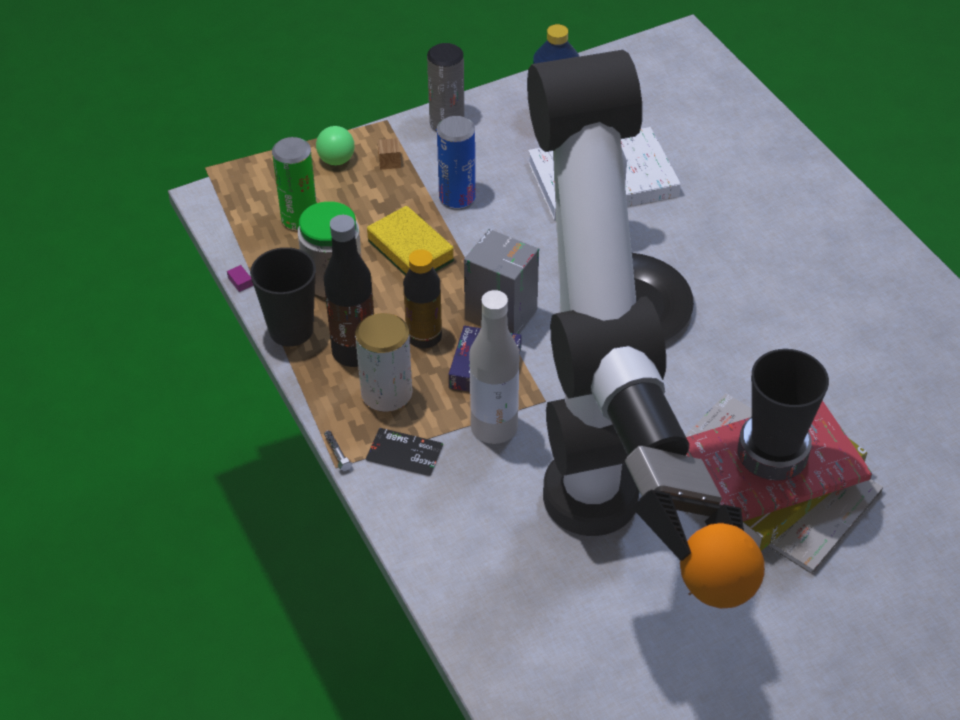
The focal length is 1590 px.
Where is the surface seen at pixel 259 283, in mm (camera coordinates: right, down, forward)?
(-287, -100, 2068)

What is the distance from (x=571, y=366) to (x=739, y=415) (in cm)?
50.3

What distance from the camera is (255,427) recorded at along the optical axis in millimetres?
2951

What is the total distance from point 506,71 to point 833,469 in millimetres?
1943

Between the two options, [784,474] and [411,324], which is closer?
[784,474]

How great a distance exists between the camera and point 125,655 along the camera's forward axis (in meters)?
2.63

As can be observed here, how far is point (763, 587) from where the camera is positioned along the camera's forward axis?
1854 mm

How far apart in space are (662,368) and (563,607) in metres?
0.38

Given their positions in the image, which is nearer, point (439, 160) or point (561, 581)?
point (561, 581)

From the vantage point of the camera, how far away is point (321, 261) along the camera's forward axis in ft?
6.90

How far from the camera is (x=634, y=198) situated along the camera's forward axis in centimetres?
227.3

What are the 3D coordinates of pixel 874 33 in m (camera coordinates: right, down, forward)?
(0.925, -0.766, 3.726)

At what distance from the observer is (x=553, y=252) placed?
2221 millimetres

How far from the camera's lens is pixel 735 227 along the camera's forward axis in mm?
2252

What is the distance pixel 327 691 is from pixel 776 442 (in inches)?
41.17

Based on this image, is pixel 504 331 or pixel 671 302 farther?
pixel 671 302

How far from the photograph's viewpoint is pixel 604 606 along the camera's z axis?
1838 mm
